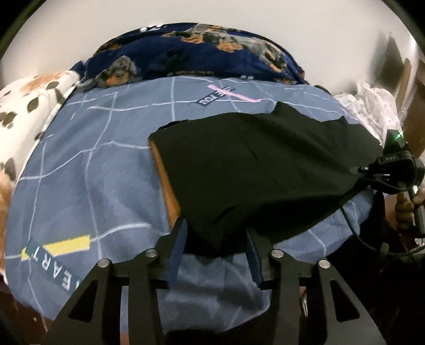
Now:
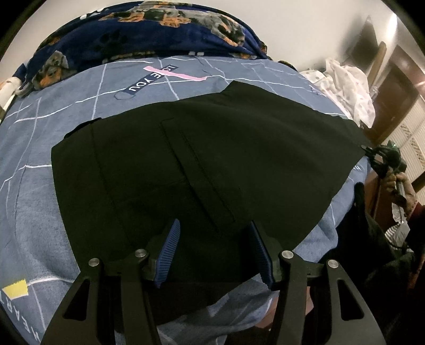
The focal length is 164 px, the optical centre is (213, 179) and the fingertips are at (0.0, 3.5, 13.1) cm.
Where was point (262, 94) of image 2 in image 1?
[303, 116]
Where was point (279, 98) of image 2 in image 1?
[317, 121]
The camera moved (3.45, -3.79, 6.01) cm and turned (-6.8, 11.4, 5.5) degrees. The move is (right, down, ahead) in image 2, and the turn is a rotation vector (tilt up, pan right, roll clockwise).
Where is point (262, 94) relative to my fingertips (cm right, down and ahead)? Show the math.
In image 1: (303, 116)
Lens distortion: too large to triangulate
Estimated depth ≈ 23.5 cm
Right of the camera ≈ 8.1 cm
Down from the camera ≈ -14.1 cm
Offset = (right, down, depth) − fingertips = (8.1, -14.1, 23.5) − (0.0, 3.5, 13.1) = (8.1, -17.6, 10.4) cm
Between the fingers? no
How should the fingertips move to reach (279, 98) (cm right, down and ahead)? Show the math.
In image 1: (317, 121)
Lens distortion: too large to triangulate
Estimated depth ≈ 24.3 cm
Right of the camera ≈ 11.5 cm
Down from the camera ≈ -14.0 cm
Offset = (right, down, depth) − fingertips = (11.5, -14.0, 24.3) − (0.0, 3.5, 13.1) = (11.5, -17.5, 11.2) cm
Between the fingers? no
